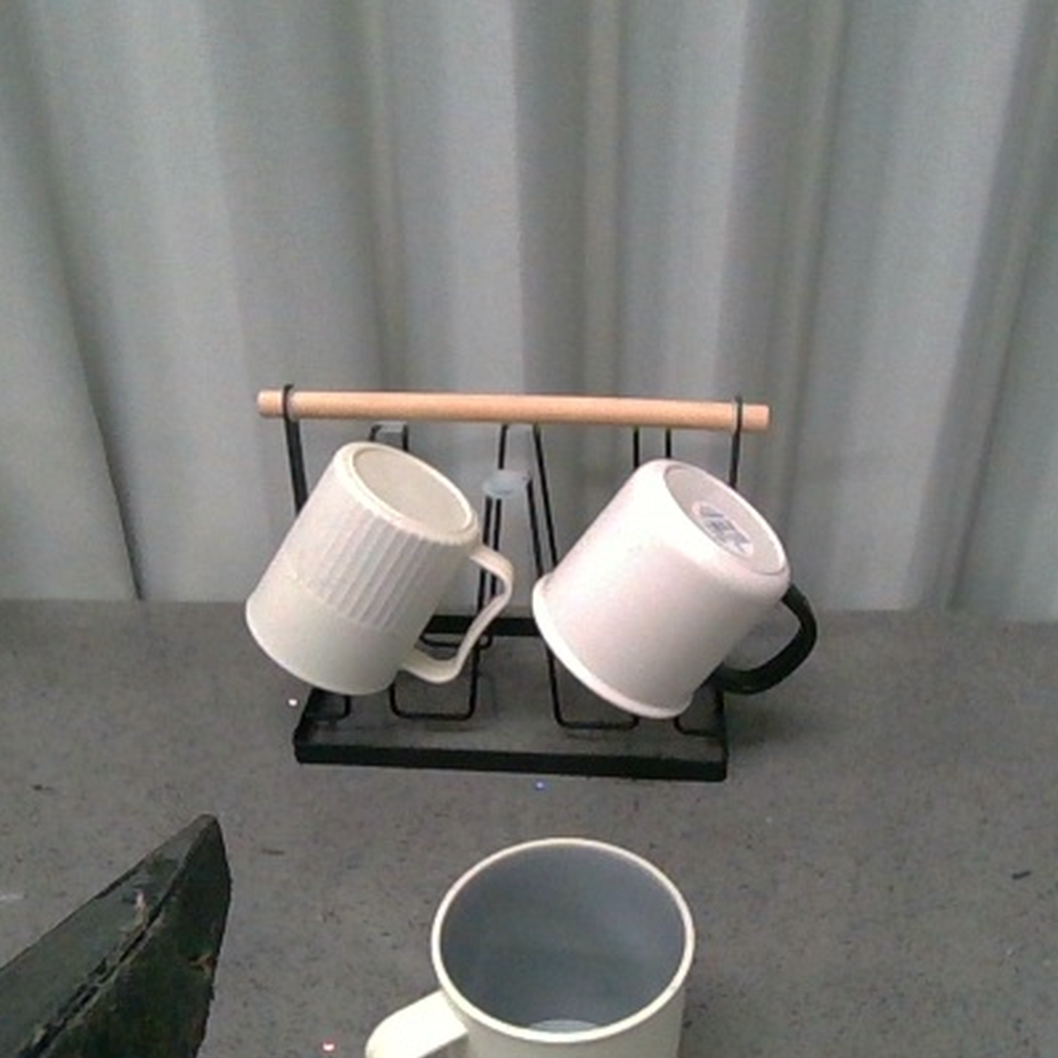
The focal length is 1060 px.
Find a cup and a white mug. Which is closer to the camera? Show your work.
Cup: pixel (680, 566), depth ≈ 44.9 cm
White mug: pixel (563, 945), depth ≈ 39.1 cm
Comparison: 39.1 < 44.9
Answer: white mug
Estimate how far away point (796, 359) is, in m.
0.655
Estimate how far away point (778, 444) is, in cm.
67.8
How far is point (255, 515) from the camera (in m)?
0.671
